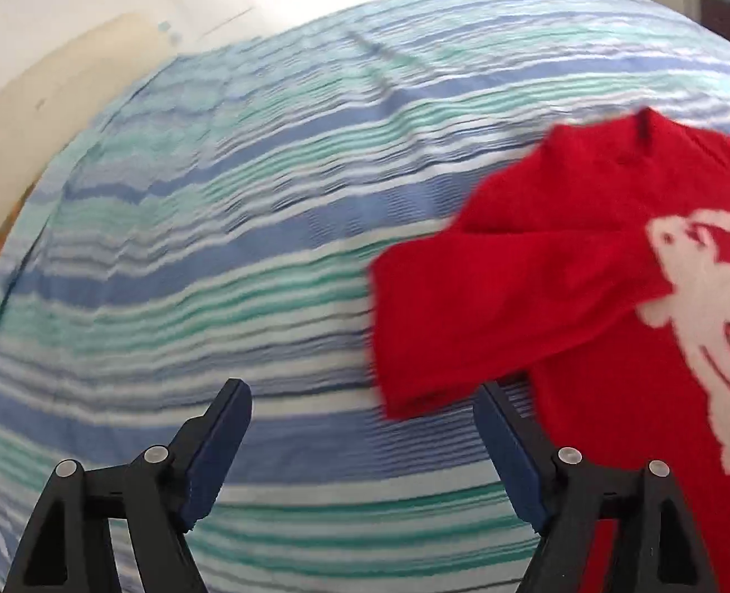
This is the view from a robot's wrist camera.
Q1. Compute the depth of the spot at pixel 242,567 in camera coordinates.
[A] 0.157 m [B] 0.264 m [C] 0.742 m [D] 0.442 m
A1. A

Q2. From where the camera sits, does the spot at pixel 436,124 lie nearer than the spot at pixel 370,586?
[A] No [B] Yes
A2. A

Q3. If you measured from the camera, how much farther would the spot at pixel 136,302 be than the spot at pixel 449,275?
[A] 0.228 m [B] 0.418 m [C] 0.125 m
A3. C

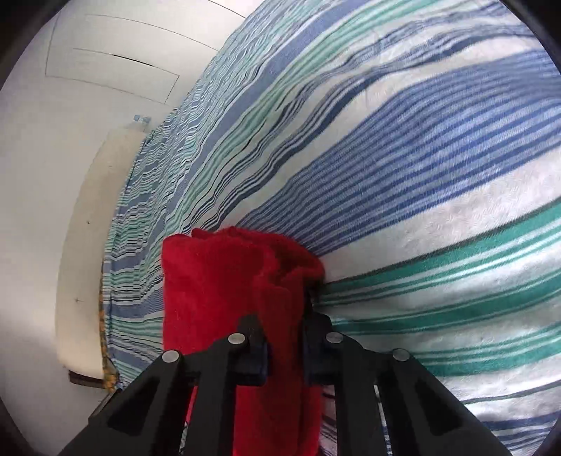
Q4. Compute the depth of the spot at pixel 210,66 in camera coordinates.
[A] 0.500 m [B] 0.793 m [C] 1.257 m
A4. B

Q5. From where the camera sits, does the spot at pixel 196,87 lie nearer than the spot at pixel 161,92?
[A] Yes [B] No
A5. A

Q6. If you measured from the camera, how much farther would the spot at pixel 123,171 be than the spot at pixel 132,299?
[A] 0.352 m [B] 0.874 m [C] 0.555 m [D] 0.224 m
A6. A

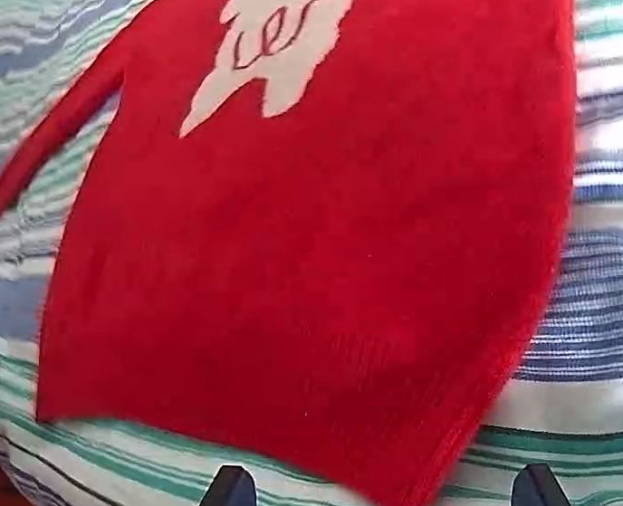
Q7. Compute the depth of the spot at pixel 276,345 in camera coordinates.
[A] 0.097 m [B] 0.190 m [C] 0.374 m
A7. B

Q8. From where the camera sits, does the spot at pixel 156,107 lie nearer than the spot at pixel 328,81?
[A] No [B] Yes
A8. A

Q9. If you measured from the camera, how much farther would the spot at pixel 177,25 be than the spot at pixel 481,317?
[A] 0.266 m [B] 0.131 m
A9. A

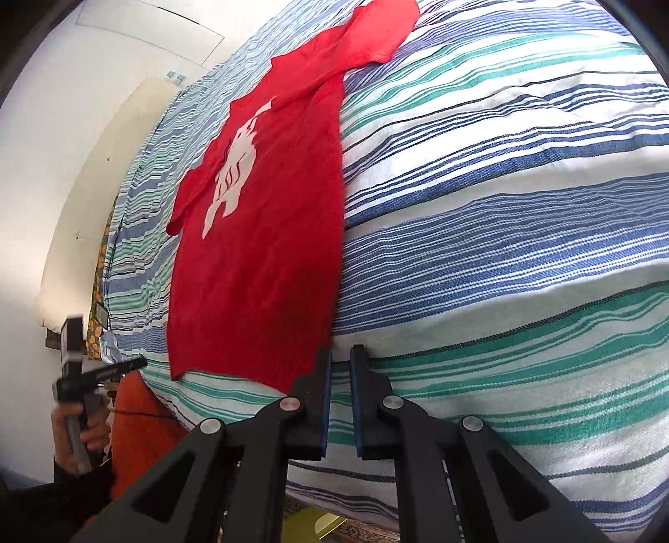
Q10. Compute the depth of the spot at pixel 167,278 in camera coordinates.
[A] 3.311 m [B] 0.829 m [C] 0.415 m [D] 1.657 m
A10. C

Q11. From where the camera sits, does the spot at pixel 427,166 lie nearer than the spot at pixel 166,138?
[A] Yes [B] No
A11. A

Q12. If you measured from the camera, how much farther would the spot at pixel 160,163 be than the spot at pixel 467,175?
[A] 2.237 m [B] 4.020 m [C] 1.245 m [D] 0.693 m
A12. D

